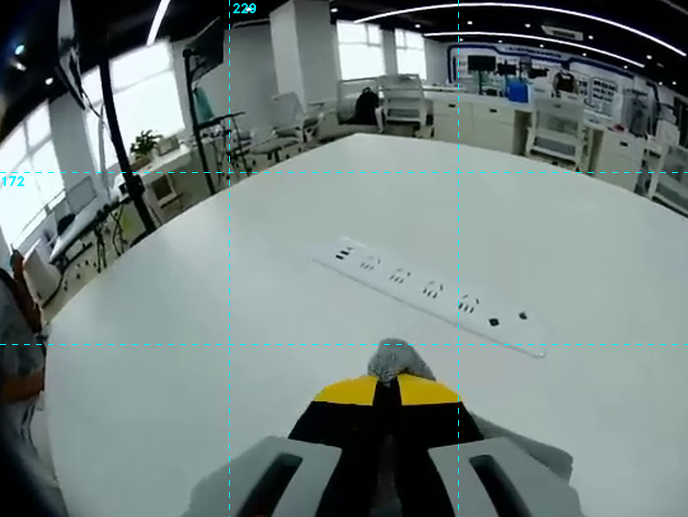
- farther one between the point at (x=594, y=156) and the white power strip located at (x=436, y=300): the point at (x=594, y=156)
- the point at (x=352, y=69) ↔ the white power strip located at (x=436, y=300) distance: 586.7 cm
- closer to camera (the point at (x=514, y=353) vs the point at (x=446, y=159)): the point at (x=514, y=353)
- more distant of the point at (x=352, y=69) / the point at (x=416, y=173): the point at (x=352, y=69)
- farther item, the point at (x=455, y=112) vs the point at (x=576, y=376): the point at (x=455, y=112)
